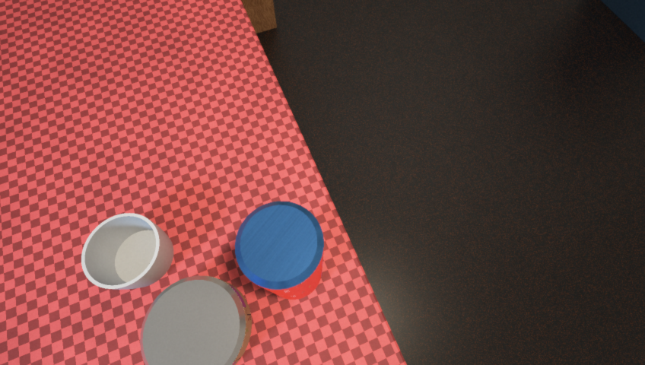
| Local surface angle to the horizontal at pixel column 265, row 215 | 0 degrees |
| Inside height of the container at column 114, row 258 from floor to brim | 3.8 centimetres |
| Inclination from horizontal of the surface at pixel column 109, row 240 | 84 degrees |
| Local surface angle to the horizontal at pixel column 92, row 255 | 87 degrees |
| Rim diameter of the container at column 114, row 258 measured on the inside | 6.0 centimetres |
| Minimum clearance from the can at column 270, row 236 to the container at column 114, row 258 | 8.9 centimetres |
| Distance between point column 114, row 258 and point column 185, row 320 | 10.9 centimetres |
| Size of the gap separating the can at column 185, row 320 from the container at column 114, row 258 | 1.9 centimetres |
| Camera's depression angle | 68 degrees |
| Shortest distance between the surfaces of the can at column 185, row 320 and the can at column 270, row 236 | 2.4 centimetres |
